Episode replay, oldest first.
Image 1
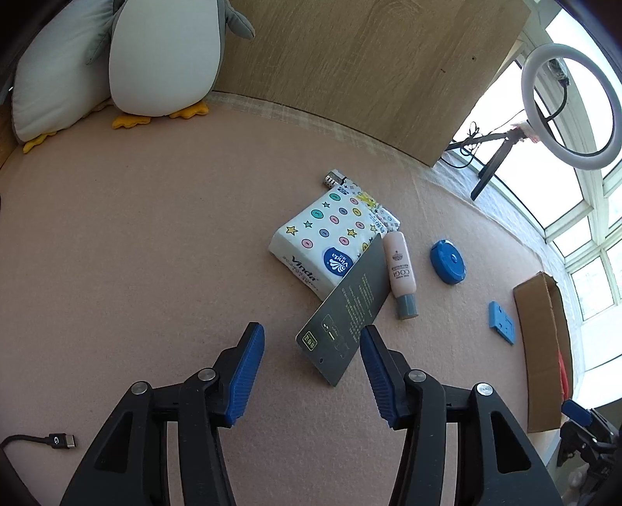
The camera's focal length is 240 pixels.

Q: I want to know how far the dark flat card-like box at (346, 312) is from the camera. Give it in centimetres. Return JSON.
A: {"estimate_cm": 13.9}
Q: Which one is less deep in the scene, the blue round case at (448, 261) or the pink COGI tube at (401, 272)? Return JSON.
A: {"estimate": "pink COGI tube"}
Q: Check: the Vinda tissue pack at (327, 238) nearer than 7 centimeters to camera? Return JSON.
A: {"estimate": false}
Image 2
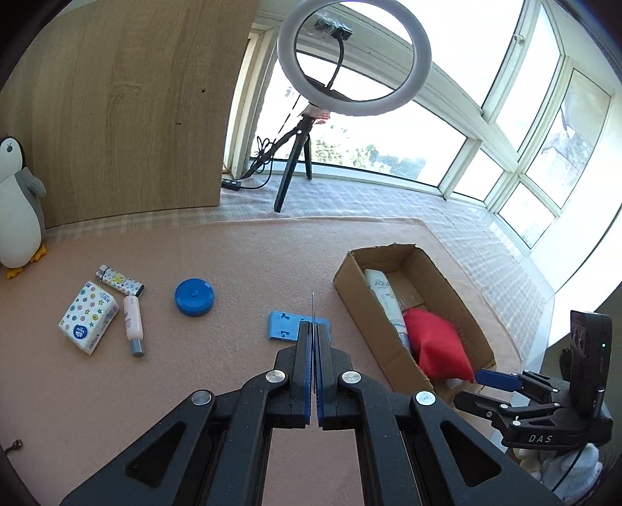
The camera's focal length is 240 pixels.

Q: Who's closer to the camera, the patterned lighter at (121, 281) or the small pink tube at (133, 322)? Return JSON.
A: {"estimate": "small pink tube"}
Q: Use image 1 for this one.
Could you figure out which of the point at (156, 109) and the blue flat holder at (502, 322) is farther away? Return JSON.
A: {"estimate": "blue flat holder at (502, 322)"}
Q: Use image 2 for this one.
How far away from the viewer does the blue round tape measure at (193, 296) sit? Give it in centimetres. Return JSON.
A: {"estimate_cm": 25.7}
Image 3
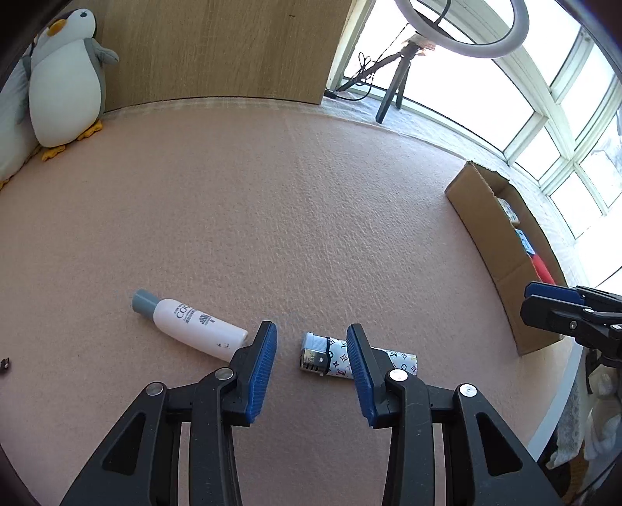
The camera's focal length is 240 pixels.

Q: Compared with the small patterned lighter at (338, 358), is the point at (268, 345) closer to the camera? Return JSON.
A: {"estimate": true}
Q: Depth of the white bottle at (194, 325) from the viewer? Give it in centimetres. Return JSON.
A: {"estimate_cm": 11.0}
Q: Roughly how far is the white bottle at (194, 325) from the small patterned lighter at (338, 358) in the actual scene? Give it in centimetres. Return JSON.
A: {"estimate_cm": 8.2}
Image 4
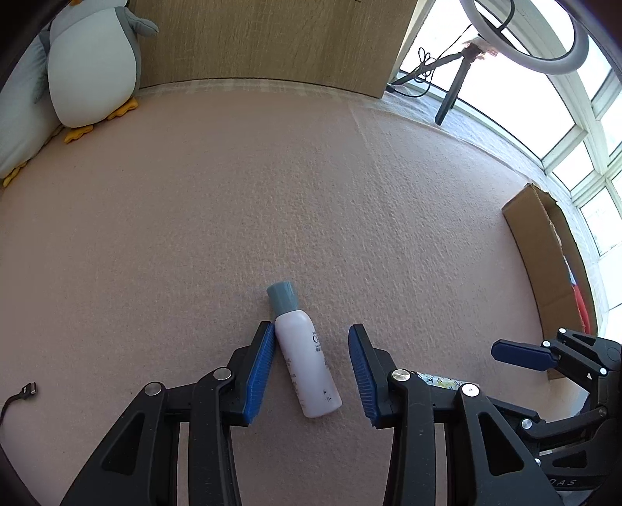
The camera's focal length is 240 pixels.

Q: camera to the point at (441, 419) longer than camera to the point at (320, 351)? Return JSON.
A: {"estimate": false}
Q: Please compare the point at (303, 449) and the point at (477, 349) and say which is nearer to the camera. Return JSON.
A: {"estimate": "point at (303, 449)"}
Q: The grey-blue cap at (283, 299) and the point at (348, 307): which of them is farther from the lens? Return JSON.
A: {"estimate": "point at (348, 307)"}
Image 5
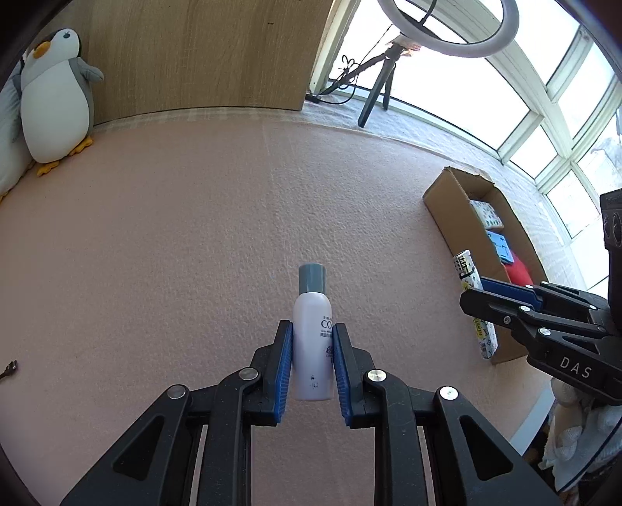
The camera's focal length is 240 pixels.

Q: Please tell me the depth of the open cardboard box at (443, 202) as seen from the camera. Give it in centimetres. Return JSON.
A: {"estimate_cm": 27.1}
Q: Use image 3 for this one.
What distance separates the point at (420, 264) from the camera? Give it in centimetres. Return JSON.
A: {"estimate_cm": 20.5}
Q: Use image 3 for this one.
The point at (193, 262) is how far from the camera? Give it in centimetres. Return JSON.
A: {"estimate_cm": 14.6}
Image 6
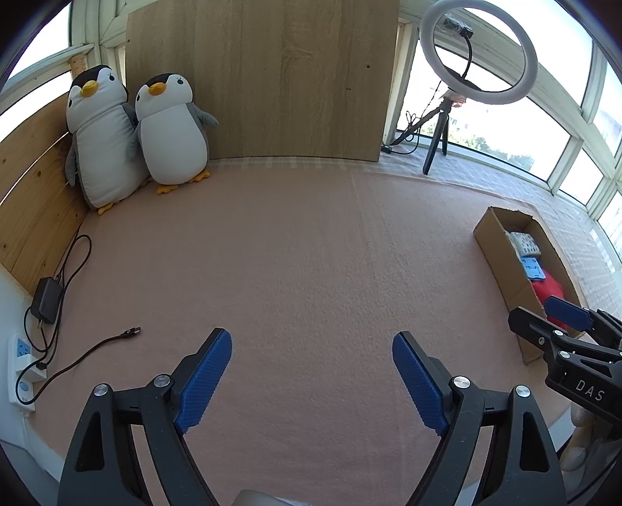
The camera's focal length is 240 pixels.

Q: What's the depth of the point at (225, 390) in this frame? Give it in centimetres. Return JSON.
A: {"estimate_cm": 19.7}
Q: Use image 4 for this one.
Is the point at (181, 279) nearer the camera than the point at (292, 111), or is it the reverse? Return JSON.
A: {"estimate": "point at (181, 279)"}
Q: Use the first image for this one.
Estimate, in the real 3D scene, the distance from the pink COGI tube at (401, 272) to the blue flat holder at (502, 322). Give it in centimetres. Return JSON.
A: {"estimate_cm": 19.4}
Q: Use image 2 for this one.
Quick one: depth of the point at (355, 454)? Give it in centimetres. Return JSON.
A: {"estimate_cm": 19.6}
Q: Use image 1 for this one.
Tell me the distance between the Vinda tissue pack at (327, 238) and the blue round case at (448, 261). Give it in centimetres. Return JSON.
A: {"estimate_cm": 14.6}
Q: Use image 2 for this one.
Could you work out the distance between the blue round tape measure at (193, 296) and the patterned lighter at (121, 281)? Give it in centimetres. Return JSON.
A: {"estimate_cm": 10.6}
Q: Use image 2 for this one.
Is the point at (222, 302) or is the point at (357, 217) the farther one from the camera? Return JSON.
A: {"estimate": "point at (357, 217)"}
